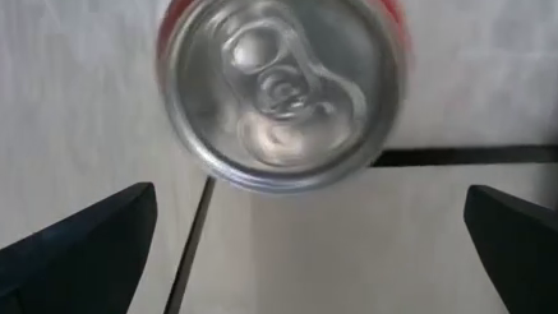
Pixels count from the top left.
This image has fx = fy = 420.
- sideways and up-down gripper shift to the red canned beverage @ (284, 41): 0.8 centimeters to the left / 4.2 centimeters up
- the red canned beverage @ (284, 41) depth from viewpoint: 9.7 centimeters
